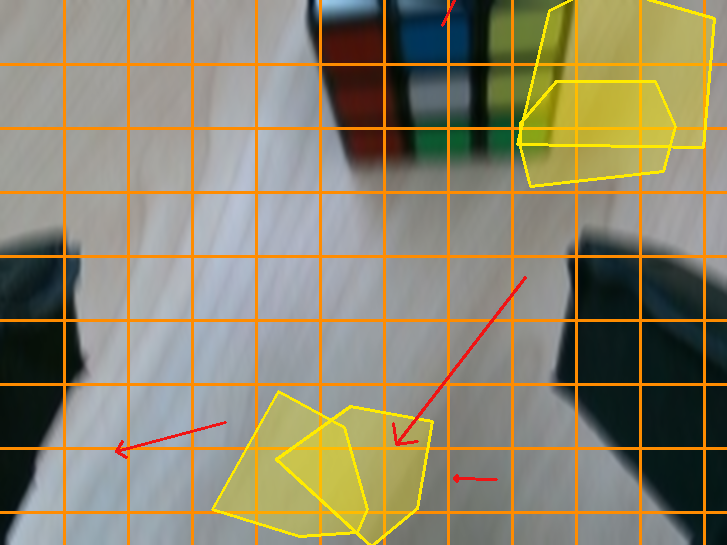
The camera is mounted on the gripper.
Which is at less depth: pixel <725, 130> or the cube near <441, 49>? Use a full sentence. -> Out of pixel <725, 130> and the cube near <441, 49>, closest to the camera is the cube near <441, 49>.
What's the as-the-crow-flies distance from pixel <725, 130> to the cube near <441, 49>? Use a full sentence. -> The actual distance between pixel <725, 130> and the cube near <441, 49> is close to 0.081 metres.
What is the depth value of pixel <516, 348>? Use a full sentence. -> The estimated depth of pixel <516, 348> from the camera is 0.164 metres.
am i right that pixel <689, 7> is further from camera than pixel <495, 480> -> Yes.
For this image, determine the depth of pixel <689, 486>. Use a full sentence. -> Pixel <689, 486> is at a depth of 0.084 metres.
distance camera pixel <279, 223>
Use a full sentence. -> The distance between the lens and pixel <279, 223> is 0.189 metres.
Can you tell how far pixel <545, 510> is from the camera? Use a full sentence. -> Along the camera's viewing axis, pixel <545, 510> is 0.148 metres out.
